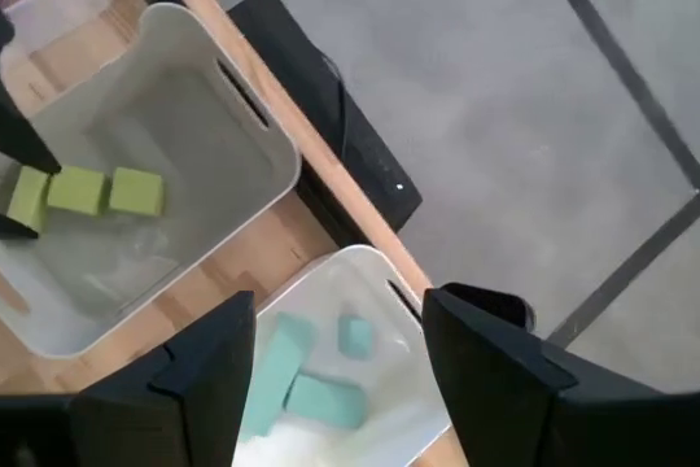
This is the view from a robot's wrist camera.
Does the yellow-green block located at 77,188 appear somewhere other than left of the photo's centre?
no
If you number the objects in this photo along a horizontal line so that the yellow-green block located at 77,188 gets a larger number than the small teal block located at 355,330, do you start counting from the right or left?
right
